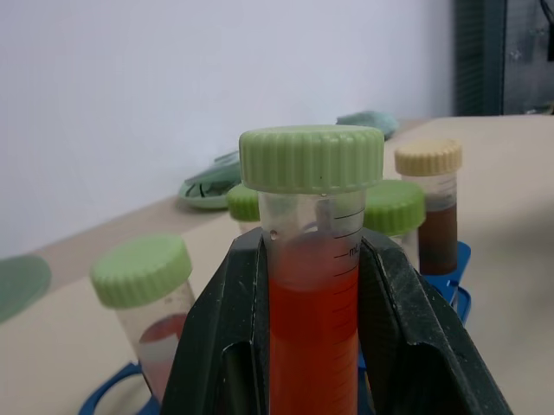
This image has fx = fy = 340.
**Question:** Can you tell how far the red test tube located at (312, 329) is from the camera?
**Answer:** 8.3 centimeters

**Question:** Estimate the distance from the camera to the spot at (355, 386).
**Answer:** 9.7 centimeters

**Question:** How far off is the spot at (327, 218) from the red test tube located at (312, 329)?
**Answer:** 2.9 centimeters

